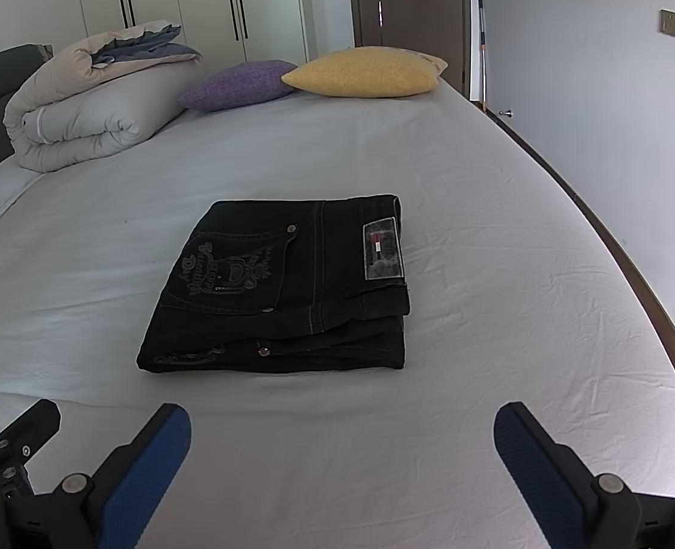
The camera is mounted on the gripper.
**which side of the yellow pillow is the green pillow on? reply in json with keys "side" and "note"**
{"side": "left", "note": "the pillow beside the yellow one is purple, not green"}

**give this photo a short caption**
folded black jeans on a white bed

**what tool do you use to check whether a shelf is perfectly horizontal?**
a spirit level

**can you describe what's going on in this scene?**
a pair of black pants lies neatly folded on a bed with a white sheet, with blue-padded gripper fingers at the bottom of the view. farther back there's a rolled-up comforter and a couple of pillows, with pale cabinets and a brown door behind them.

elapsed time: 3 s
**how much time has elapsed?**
3 s

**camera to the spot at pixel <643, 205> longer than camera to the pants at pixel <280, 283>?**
yes

